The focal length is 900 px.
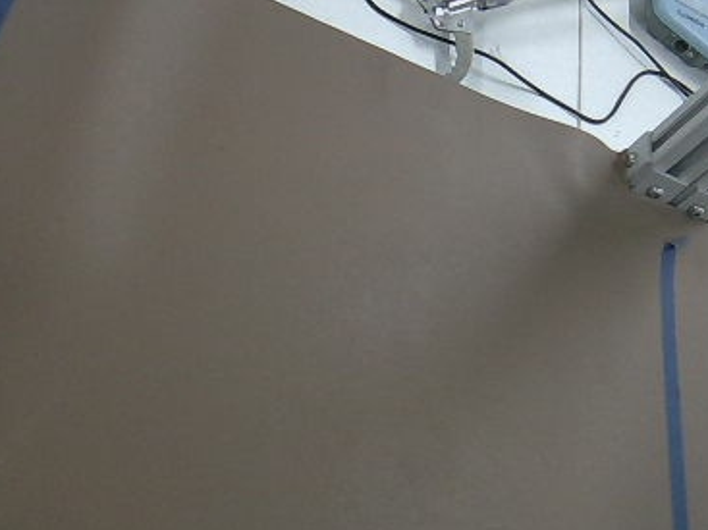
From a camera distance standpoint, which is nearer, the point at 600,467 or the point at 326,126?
the point at 600,467

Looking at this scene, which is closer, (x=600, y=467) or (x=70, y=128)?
(x=70, y=128)

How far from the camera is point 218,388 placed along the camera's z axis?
0.39 metres

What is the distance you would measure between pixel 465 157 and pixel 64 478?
28.9cm

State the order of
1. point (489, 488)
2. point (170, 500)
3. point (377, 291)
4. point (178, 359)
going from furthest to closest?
1. point (377, 291)
2. point (489, 488)
3. point (178, 359)
4. point (170, 500)

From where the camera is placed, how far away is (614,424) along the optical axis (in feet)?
1.54

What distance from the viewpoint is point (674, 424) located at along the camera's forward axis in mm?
486

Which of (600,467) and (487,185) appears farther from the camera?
(487,185)

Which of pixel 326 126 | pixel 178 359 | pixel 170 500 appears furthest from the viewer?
pixel 326 126

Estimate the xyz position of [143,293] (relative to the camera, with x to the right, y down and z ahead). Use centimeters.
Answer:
(-9.3, 1.3, 39.7)

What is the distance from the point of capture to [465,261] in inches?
19.02

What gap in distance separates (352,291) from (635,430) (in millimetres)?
171

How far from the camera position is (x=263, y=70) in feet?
1.61

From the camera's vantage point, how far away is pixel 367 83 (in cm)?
51.8

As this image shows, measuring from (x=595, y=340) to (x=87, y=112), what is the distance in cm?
29.0

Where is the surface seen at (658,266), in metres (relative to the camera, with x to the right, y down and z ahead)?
(0.185, 0.001, 0.544)

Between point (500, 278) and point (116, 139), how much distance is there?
211 millimetres

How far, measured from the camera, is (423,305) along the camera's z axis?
1.500ft

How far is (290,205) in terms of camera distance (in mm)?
454

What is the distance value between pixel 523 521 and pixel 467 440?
0.05 metres

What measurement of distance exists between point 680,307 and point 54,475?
1.206 feet

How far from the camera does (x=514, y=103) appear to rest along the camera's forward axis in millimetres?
729

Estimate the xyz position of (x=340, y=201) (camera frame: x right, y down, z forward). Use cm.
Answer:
(-0.7, -3.3, 46.8)
